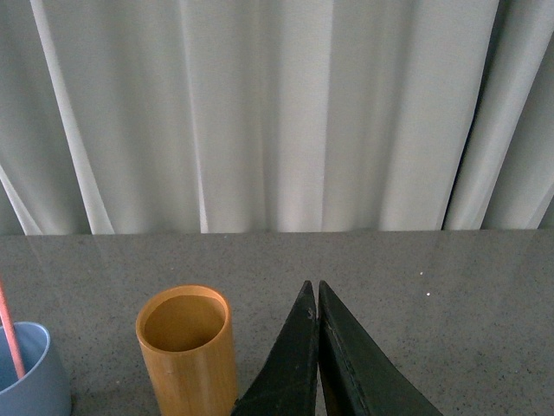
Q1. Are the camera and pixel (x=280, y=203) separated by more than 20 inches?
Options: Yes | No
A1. Yes

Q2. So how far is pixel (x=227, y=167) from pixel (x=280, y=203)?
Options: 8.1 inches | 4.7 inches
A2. 4.7 inches

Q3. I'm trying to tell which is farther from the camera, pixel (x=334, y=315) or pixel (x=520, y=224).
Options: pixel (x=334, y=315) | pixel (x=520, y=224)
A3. pixel (x=520, y=224)

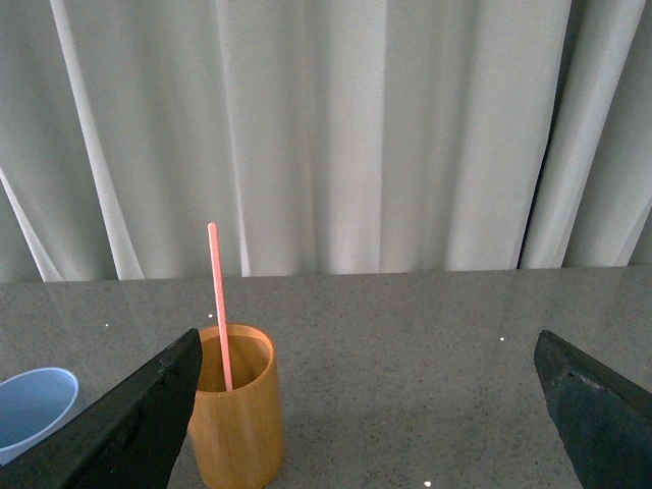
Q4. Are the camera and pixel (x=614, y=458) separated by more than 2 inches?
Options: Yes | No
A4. Yes

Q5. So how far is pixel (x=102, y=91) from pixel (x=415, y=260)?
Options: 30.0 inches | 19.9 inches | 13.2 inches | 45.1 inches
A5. 19.9 inches

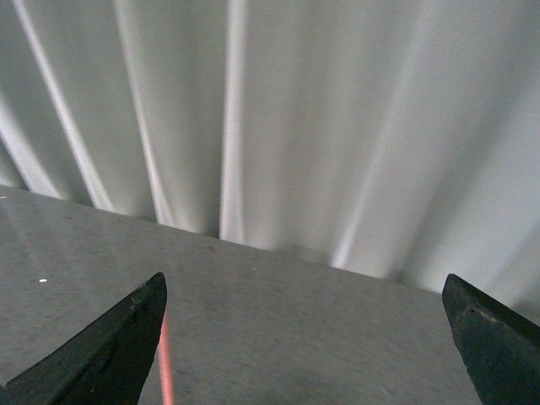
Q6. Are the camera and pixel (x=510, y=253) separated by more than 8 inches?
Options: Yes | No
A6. Yes

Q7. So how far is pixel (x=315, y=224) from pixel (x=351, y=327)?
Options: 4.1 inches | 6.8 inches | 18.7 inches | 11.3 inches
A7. 6.8 inches

